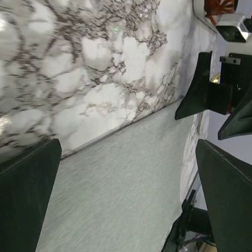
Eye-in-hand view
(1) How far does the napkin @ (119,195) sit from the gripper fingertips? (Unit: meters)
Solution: 0.125 m
